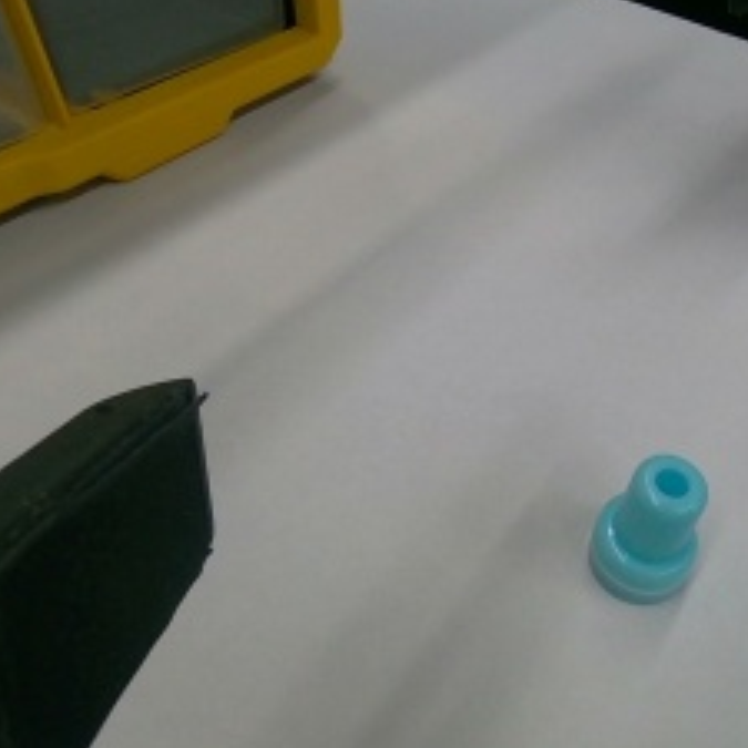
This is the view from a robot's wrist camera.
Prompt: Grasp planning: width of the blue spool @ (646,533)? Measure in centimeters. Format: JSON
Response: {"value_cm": 2.4}

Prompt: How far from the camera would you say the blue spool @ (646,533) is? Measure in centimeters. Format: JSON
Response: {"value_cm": 16.9}

